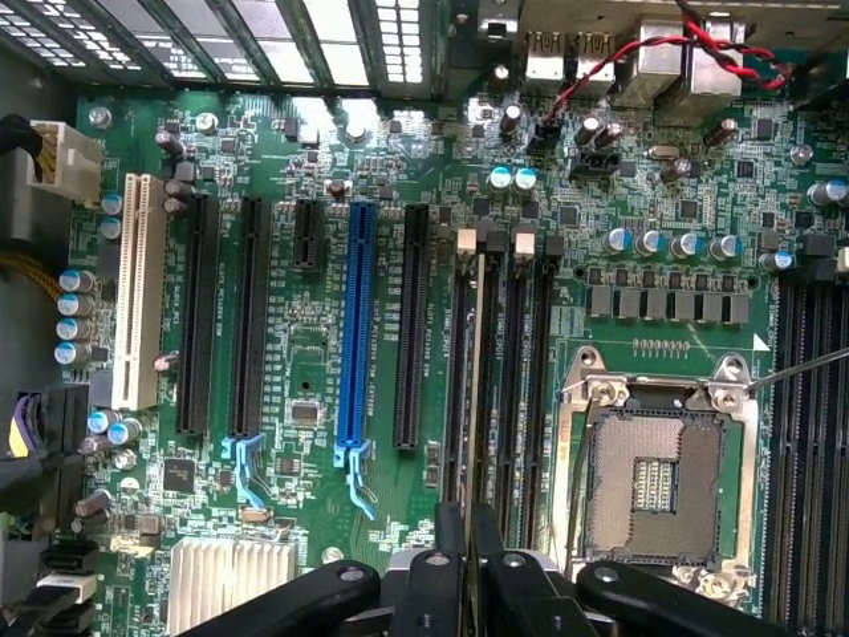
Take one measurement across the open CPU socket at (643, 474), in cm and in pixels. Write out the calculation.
Physical size ~ 7.7 cm
Endpoints: (555, 470), (755, 480)
Size in the image = sqrt((755 - 555)**2 + (480 - 470)**2) = 200 px
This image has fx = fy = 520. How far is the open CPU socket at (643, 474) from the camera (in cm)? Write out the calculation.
Depth = focal length * physical size / size in the image = 520 * 7.7 / 200 = 20.0 cm
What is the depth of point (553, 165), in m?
0.20
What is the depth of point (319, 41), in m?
0.17
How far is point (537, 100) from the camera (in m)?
0.20
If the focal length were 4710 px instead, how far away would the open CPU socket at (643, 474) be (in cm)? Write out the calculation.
Depth = focal length * physical size / size in the image = 4710 * 7.7 / 200 = 181.3 cm
